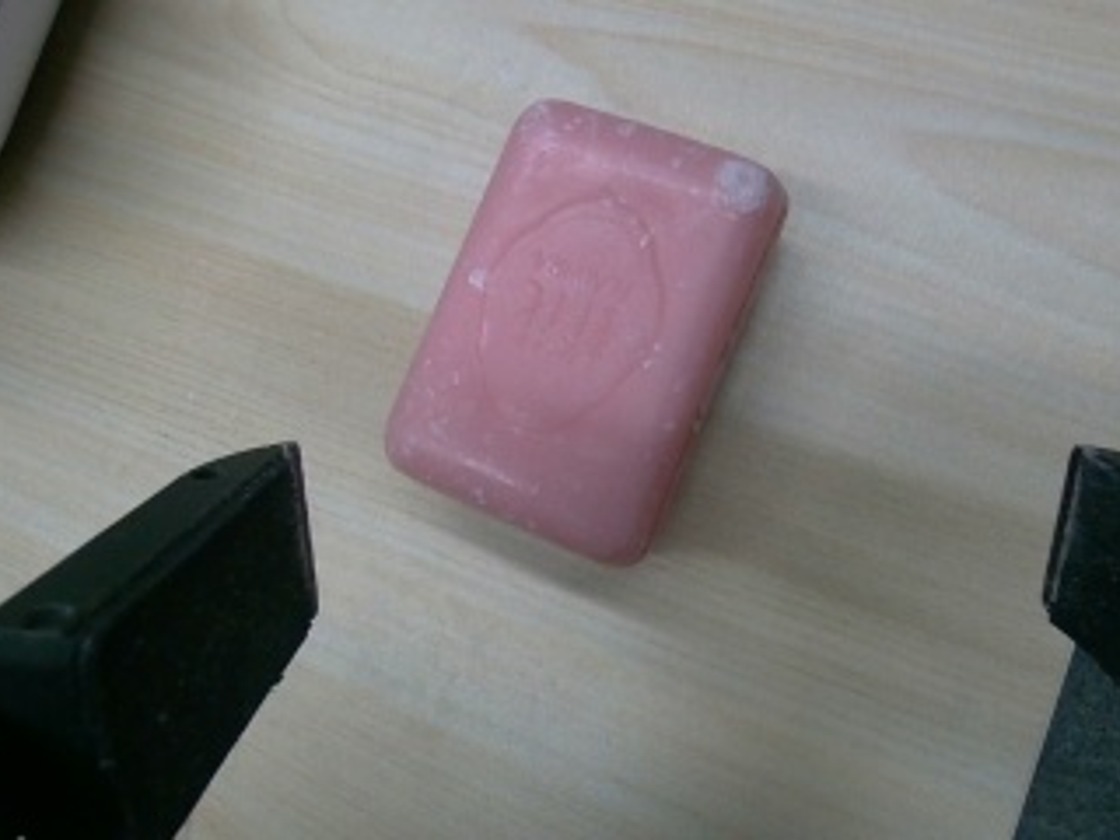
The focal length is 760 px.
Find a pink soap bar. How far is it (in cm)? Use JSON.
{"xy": [589, 316], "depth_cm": 13.2}
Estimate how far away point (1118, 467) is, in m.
0.079
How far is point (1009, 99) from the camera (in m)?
0.150
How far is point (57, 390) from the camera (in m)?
0.184
